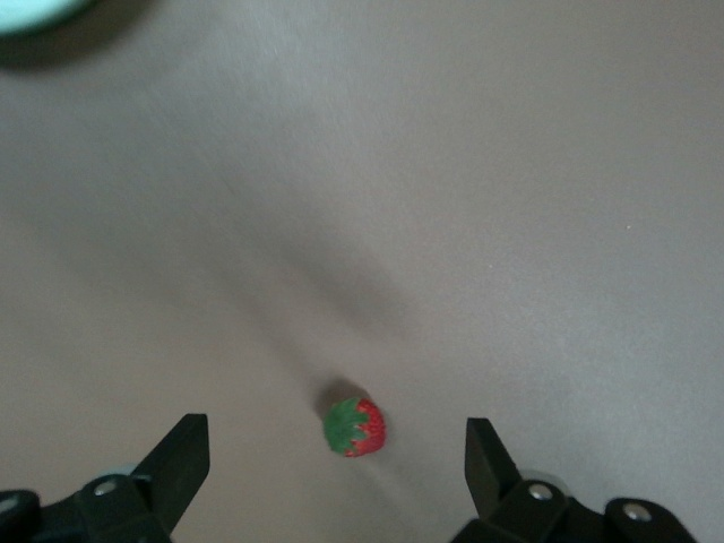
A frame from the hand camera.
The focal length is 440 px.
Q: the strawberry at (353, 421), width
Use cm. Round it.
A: 3 cm.
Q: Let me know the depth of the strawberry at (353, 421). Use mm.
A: 233 mm.
